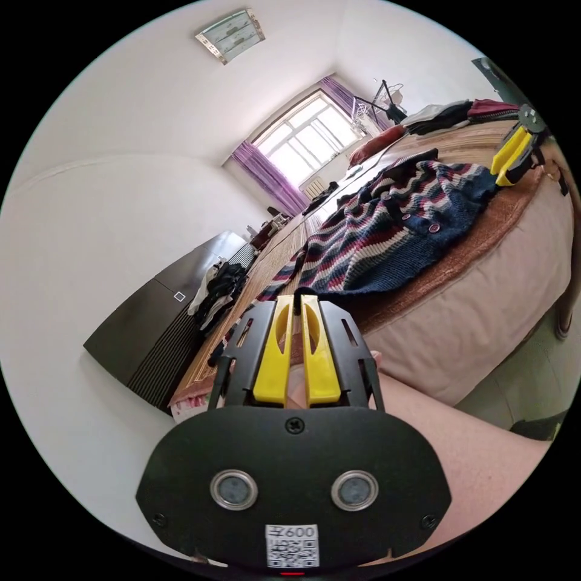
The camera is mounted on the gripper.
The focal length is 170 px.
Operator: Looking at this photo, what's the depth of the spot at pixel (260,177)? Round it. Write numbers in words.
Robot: four hundred fifty-seven centimetres
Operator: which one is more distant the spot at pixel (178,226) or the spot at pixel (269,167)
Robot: the spot at pixel (269,167)
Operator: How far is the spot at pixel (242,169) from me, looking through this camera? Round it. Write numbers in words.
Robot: four hundred forty-seven centimetres
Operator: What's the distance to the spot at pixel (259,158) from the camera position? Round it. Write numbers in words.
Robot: four hundred twenty-three centimetres
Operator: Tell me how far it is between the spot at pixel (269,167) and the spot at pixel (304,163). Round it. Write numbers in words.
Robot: one hundred twelve centimetres
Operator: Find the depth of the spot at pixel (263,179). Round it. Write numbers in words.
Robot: four hundred sixty centimetres
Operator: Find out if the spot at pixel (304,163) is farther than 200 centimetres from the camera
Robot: yes
